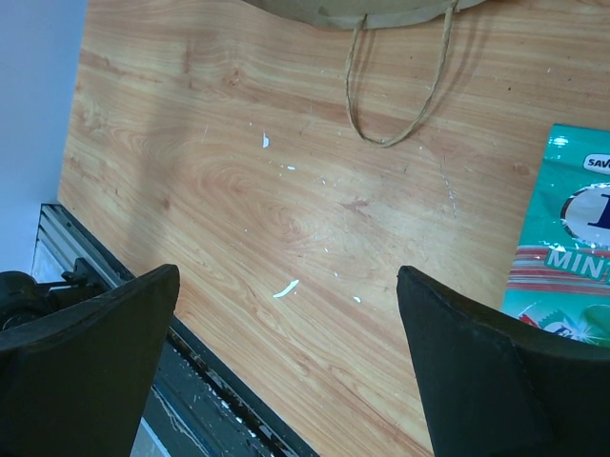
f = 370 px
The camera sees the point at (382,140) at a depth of 27.1 cm.
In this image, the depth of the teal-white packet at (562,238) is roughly 18.8 cm.
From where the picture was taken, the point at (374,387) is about 27.3 cm away.
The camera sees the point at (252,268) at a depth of 35.4 cm.
